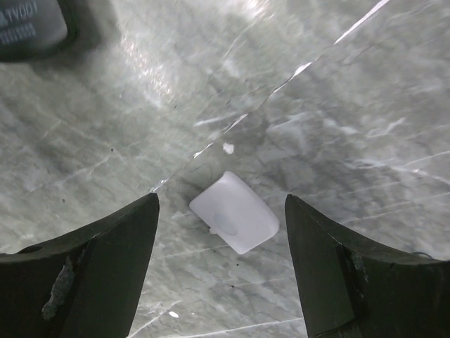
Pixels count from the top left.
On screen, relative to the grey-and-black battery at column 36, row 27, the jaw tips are lower.
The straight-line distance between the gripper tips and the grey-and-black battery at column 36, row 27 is 5in.
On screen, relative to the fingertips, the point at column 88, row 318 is lower.
